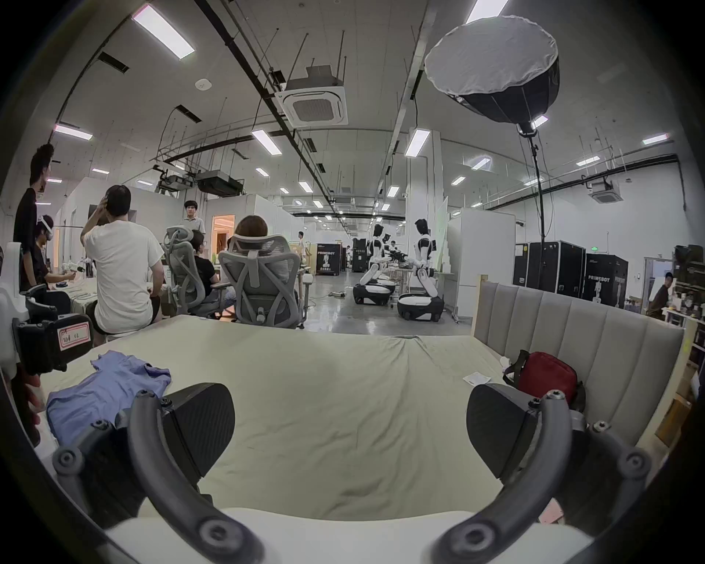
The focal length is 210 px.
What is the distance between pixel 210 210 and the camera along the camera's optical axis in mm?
6338

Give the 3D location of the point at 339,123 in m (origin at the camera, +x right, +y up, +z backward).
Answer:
(-0.229, 2.734, -2.913)

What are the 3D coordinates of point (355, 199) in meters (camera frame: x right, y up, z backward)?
(0.140, 3.265, -7.862)

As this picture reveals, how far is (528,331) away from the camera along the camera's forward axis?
65.4 cm

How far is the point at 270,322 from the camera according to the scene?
1.31 metres

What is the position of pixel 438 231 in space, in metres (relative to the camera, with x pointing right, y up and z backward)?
(1.653, 0.978, -3.722)

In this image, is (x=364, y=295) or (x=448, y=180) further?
(x=448, y=180)

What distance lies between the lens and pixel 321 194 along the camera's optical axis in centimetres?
770.7

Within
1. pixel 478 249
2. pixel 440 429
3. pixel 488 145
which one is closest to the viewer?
pixel 440 429

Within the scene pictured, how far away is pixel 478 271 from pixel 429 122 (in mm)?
4666

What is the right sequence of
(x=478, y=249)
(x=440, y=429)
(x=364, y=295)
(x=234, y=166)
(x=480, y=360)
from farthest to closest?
(x=234, y=166) > (x=364, y=295) > (x=478, y=249) > (x=480, y=360) > (x=440, y=429)

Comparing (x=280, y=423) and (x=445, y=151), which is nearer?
(x=280, y=423)

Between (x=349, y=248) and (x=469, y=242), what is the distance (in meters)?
5.14

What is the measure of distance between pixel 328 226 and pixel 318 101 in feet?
17.81

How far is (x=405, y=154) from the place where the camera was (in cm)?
420.8

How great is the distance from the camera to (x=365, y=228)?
24.944 feet

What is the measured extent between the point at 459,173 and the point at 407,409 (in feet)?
26.17

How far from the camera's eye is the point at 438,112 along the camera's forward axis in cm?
396.1

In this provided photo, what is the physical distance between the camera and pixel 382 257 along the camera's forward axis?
3.80 m

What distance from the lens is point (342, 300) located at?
4250 mm

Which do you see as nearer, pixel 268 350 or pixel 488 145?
pixel 268 350

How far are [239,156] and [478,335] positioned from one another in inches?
337.46

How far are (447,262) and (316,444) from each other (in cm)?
363.8
